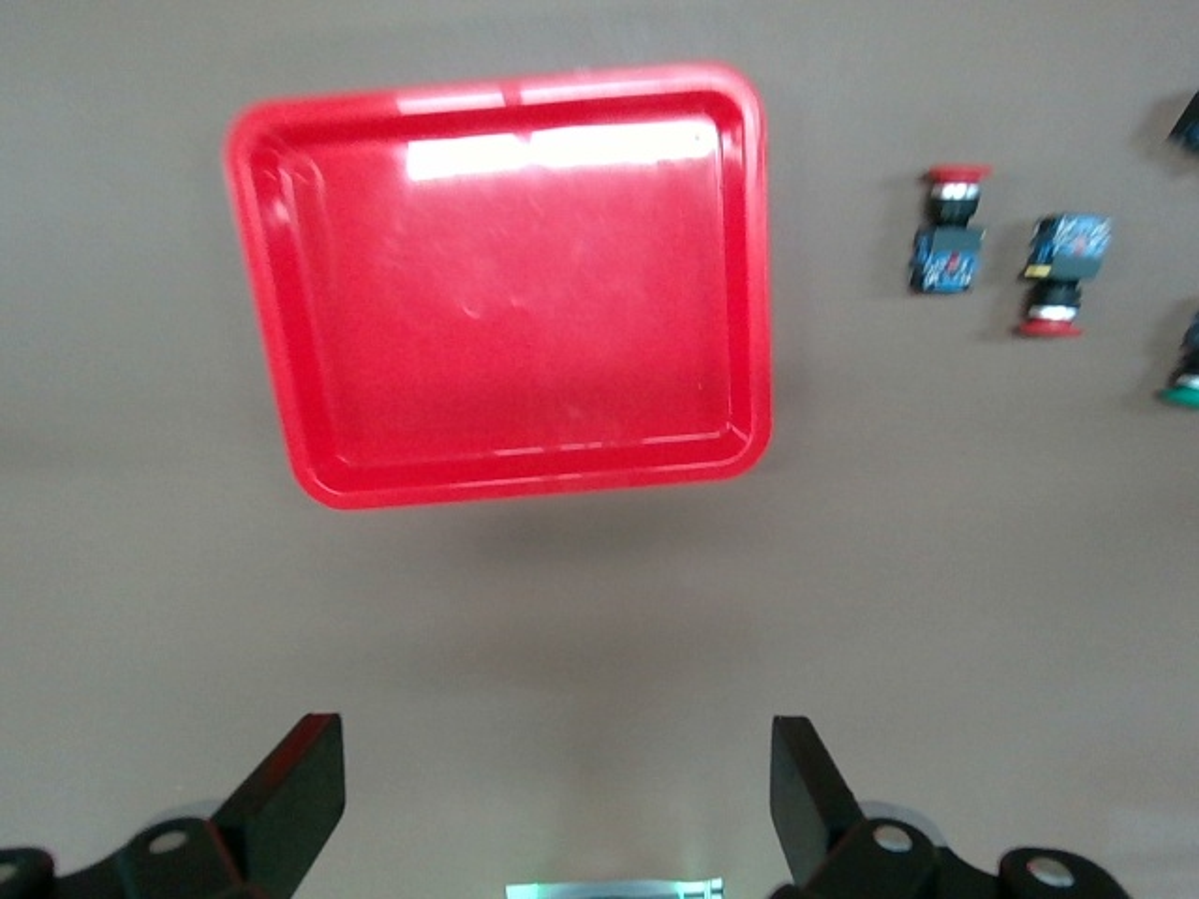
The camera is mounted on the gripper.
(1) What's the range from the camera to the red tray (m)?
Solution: 0.494 m
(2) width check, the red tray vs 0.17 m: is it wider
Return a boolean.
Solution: true
